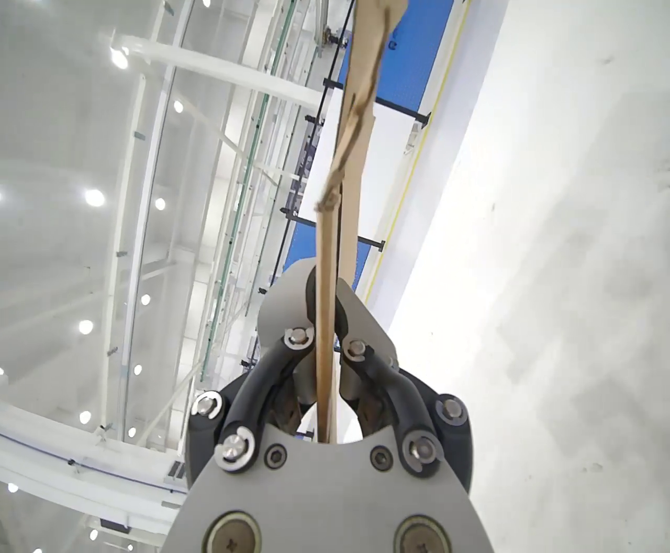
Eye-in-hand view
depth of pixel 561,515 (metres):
0.14
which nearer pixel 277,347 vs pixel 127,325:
pixel 277,347
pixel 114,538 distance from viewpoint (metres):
3.54
